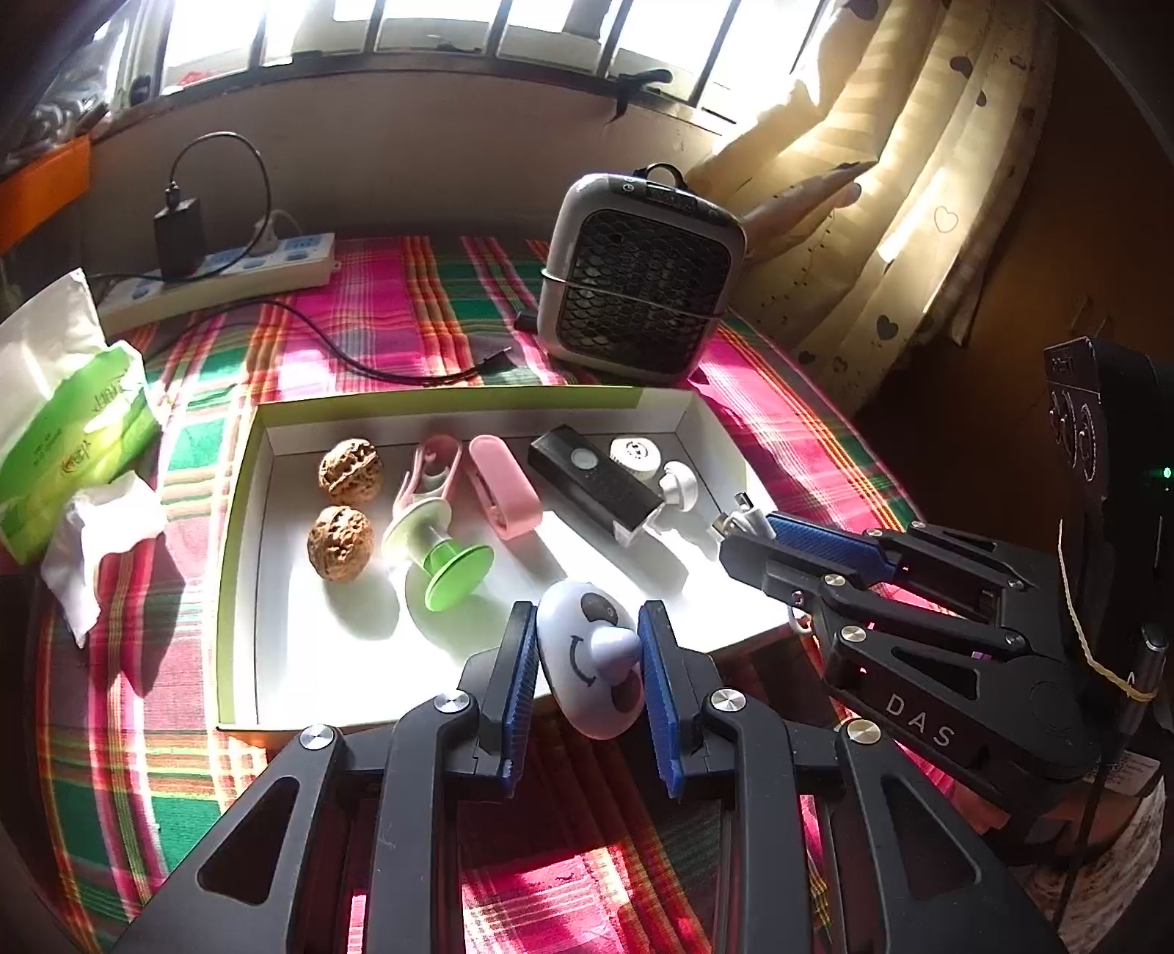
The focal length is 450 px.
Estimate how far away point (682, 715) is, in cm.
7.4
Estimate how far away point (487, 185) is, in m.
0.431
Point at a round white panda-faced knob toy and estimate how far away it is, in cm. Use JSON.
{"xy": [588, 643], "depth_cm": 10.7}
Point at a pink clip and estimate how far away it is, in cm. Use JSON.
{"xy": [511, 505], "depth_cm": 18.7}
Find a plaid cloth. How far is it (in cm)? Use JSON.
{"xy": [588, 862], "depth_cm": 12.3}
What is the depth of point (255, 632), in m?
0.138
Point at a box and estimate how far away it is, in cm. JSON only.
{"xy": [307, 650], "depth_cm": 14.2}
